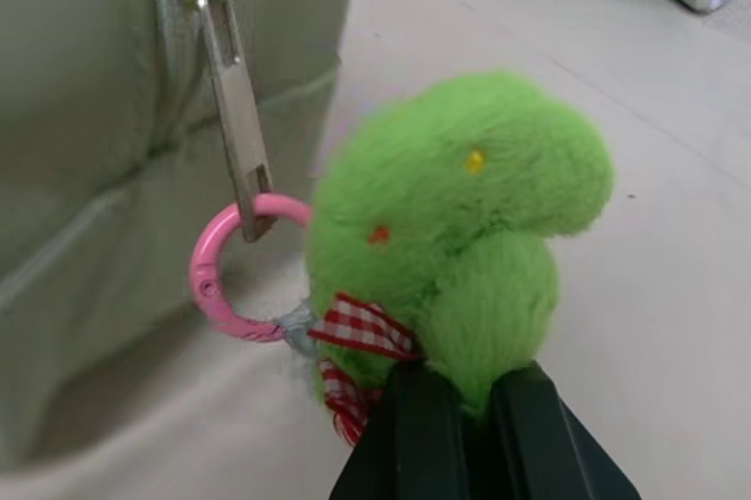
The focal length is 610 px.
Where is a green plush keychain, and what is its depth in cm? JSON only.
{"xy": [459, 226], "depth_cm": 8.0}
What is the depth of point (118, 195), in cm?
11.7
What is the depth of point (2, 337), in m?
0.12
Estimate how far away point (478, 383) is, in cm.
8.1
